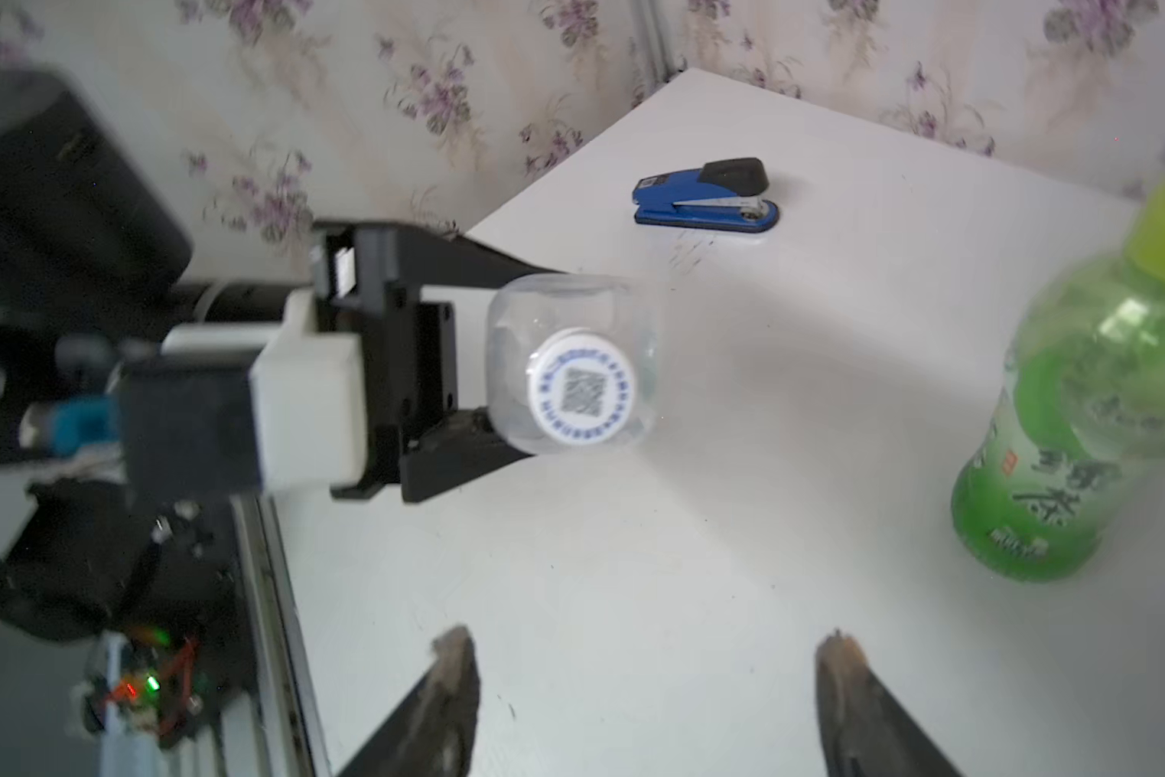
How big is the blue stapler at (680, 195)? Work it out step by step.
True size: about 13.6 cm
Opposite edges: (632, 195), (759, 195)
Size in the image = 759 - 632 = 127 px
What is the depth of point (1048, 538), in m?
0.248
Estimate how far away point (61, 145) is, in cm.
14.5
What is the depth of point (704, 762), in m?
0.285
